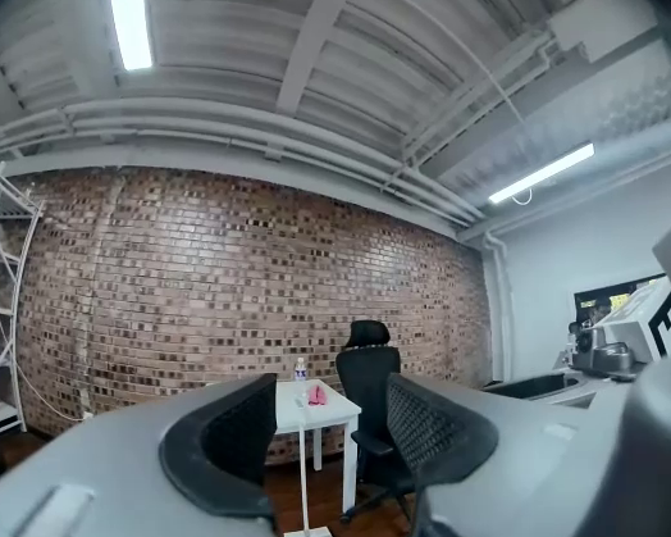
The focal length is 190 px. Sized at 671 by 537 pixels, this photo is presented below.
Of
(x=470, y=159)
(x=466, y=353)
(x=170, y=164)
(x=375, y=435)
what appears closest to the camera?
(x=375, y=435)

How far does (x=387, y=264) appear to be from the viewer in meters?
1.867

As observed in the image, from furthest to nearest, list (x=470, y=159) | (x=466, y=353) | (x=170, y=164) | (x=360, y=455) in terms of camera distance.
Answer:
1. (x=466, y=353)
2. (x=470, y=159)
3. (x=170, y=164)
4. (x=360, y=455)

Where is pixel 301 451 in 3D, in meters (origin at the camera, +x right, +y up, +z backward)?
(-0.138, -0.757, -0.592)

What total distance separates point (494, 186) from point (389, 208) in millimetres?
1687

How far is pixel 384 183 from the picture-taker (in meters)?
1.787

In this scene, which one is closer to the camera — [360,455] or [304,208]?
[360,455]

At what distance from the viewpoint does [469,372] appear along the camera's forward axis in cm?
209.1

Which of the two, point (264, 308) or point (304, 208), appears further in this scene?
point (304, 208)

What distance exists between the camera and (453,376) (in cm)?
193.3

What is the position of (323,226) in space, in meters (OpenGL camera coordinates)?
(-0.104, 0.368, -1.661)

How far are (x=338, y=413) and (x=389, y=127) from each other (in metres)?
2.219

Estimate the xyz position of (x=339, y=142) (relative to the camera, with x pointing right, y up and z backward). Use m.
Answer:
(0.038, 0.962, -1.354)

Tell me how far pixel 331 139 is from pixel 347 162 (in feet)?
0.827

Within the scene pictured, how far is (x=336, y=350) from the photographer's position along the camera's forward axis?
1.412m

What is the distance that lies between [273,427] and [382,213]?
7.009ft

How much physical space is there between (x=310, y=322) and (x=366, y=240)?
3.081 feet

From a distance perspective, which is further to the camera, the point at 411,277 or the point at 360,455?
the point at 411,277

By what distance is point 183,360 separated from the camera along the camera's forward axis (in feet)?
3.092

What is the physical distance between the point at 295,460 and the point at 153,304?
1.477 metres

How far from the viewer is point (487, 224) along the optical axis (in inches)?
89.87

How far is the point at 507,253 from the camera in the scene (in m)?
2.380

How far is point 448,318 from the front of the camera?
210.5 centimetres
